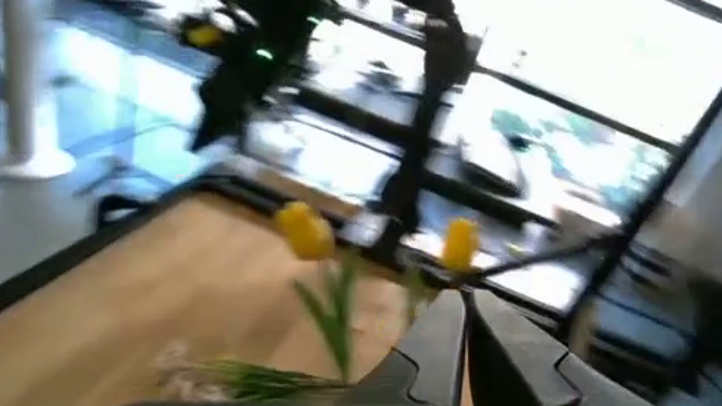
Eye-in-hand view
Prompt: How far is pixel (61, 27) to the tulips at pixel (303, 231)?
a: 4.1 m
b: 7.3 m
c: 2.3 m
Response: a

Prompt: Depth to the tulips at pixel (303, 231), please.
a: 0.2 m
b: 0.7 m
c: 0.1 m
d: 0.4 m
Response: d

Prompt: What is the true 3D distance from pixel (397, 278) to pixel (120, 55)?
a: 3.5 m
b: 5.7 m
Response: a

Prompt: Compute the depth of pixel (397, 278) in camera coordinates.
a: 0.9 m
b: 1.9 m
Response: a

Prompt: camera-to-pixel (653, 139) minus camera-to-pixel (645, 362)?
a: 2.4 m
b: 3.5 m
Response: a

